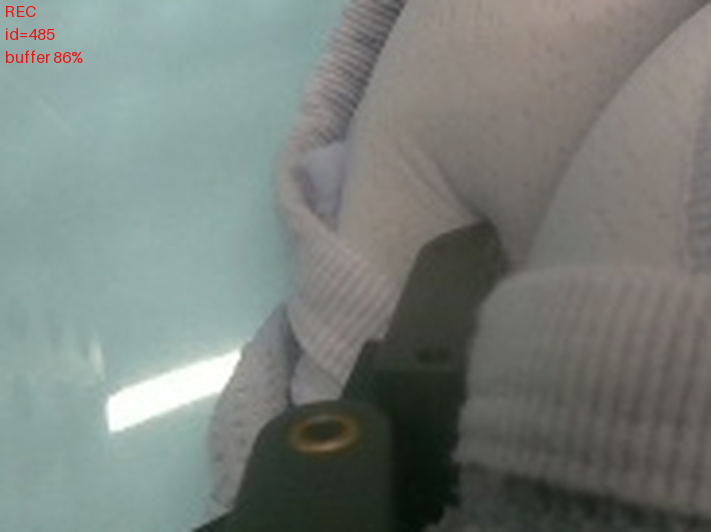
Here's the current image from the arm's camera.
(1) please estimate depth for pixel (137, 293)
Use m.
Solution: 0.13 metres
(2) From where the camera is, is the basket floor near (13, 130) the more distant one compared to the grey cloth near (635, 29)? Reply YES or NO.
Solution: YES
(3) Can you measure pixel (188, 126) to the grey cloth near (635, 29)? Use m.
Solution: 0.08 metres
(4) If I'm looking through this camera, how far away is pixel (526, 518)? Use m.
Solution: 0.07 metres
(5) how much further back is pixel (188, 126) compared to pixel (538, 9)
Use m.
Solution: 0.05 metres
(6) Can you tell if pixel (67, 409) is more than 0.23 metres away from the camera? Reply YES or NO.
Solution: NO
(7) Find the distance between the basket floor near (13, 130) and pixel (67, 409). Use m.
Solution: 0.04 metres
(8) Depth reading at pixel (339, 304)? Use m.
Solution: 0.10 metres
